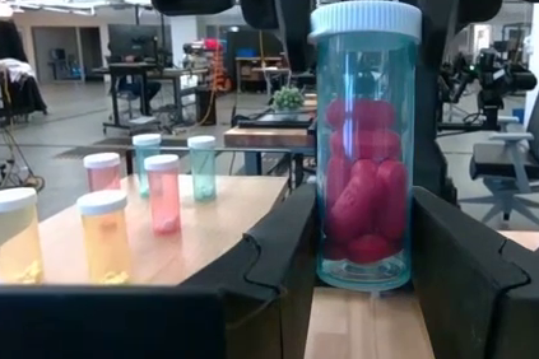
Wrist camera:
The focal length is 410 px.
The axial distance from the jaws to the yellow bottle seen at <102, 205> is 10.9 cm.
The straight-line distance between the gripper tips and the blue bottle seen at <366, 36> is 4.4 cm.
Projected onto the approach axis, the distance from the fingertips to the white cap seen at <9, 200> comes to 11.6 cm.
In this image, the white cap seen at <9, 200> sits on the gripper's left.
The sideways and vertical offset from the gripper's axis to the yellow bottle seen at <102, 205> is 14.0 cm to the left and 6.3 cm down.
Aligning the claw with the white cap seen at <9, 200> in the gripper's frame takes 20.0 cm to the left and 6.4 cm down.
